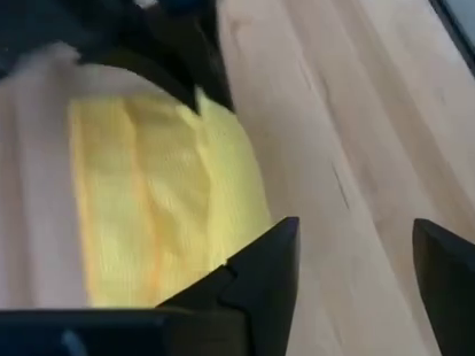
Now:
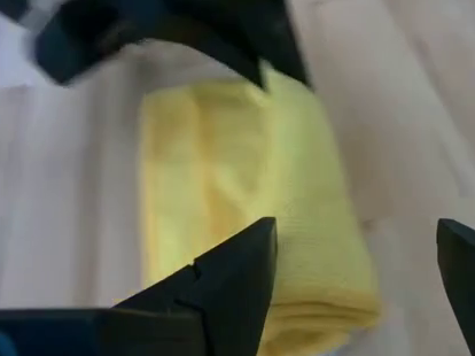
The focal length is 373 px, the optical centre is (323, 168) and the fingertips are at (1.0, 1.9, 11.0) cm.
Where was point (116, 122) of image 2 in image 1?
[37, 126]
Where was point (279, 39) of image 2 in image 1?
[217, 77]
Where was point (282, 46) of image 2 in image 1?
[219, 83]
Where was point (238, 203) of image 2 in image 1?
[176, 214]
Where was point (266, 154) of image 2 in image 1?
[201, 171]
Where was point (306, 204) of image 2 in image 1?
[248, 219]
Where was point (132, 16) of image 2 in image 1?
[84, 44]
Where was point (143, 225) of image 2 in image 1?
[82, 231]
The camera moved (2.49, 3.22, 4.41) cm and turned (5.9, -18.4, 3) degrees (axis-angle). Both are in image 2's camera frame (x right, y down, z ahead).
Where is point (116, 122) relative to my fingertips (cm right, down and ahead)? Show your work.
In image 1: (37, 126)
Lens distortion: small
Corrected for the turn = (37, 126) rotated by (-5.9, 18.4, -3) degrees = (194, 178)
Parallax in x = 194 - 116 = 78 px
Pixels from centre = 194 - 323 = -129 px
Depth = (focal length * move right - pixels from centre * move ahead) / parallax = (373 * 2.49 - (-129) * 4.41) / 78 = (928.77 - (-568.89)) / 78 = 1497.66 / 78 = 19.2 cm
Right of the camera = (x - centre x) * depth / focal length = (116 - 323) * 19.2 / 373 = -10.7 cm
Down from the camera = (y - centre y) * depth / focal length = (122 - 168) * 19.2 / 373 = -2.4 cm
From the fingertips = (right, down, depth) - fingertips = (-10.7, -2.4, 19.2) - (1.0, 1.9, 11.0) = (-11.7, -4.3, 8.2) cm
Between the fingers? no
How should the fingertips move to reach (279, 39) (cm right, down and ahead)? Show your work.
In image 1: (217, 77)
Lens distortion: small
Corrected for the turn = (217, 77) rotated by (-5.9, 18.4, -3) degrees = (337, 122)
Parallax in y = 122 - 39 = 83 px
Pixels from centre = 122 - 168 = -46 px
Depth = (focal length * move down - pixels from centre * move ahead) / parallax = (373 * 3.22 - (-46) * 4.41) / 83 = (1201.06 - (-202.86)) / 83 = 1403.92 / 83 = 16.9 cm
Right of the camera = (x - centre x) * depth / focal length = (279 - 323) * 16.9 / 373 = -2.0 cm
Down from the camera = (y - centre y) * depth / focal length = (39 - 168) * 16.9 / 373 = -5.8 cm
From the fingertips = (right, down, depth) - fingertips = (-2.0, -5.8, 16.9) - (1.0, 1.9, 11.0) = (-3.0, -7.7, 5.9) cm
Between the fingers? no
